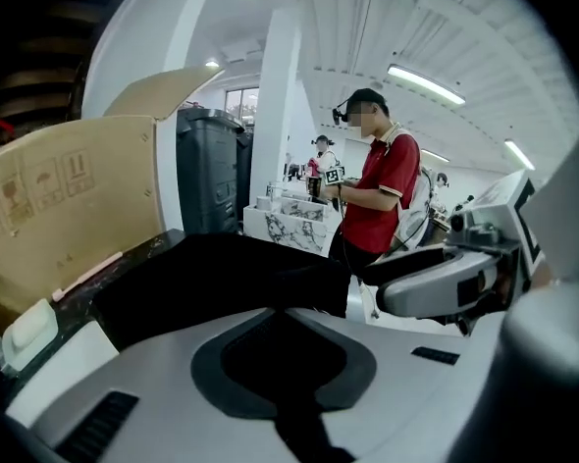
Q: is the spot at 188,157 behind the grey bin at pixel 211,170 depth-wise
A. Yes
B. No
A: B
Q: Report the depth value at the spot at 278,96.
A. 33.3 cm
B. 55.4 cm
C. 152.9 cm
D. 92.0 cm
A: D
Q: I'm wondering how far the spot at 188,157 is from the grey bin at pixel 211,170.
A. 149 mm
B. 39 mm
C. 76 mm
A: A
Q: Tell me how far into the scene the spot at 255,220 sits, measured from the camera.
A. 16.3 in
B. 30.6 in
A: B
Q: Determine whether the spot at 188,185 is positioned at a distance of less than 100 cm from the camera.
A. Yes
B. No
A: A
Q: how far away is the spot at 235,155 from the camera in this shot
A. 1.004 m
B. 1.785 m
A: A
